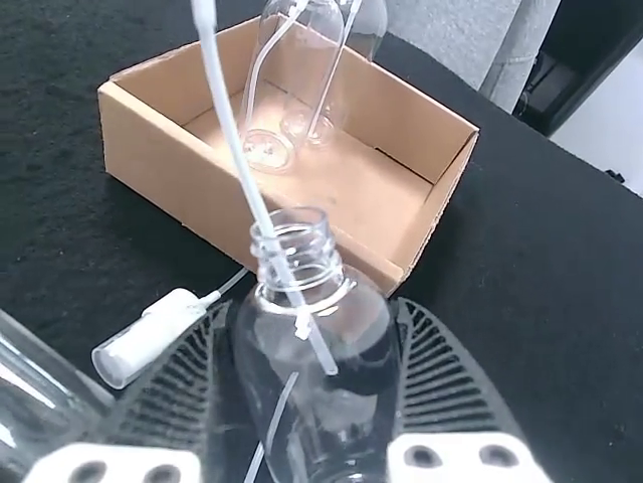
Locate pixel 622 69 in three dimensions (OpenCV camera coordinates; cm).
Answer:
(96.0, -52.1, 142.7)

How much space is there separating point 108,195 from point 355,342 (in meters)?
0.175

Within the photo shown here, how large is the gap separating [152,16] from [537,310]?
0.325 metres

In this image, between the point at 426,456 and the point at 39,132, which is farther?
the point at 39,132

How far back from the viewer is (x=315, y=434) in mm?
99

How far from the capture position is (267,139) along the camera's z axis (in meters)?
0.287

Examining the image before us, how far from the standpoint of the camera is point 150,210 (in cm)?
23.0

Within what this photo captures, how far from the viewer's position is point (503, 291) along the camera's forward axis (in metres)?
0.274

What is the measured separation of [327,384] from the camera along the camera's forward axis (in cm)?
9.9

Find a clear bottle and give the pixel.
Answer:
(306, 333)

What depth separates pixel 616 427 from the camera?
0.789 feet

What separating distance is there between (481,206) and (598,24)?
144.7 centimetres

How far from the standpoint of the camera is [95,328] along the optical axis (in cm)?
18.8

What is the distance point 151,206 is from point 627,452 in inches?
10.83

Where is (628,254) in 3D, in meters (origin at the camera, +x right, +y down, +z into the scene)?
(0.232, 0.013, 0.340)

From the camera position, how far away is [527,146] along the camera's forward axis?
15.24 inches

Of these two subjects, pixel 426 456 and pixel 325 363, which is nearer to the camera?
pixel 426 456

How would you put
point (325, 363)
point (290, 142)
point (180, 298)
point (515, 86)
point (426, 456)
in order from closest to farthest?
point (426, 456)
point (325, 363)
point (180, 298)
point (290, 142)
point (515, 86)
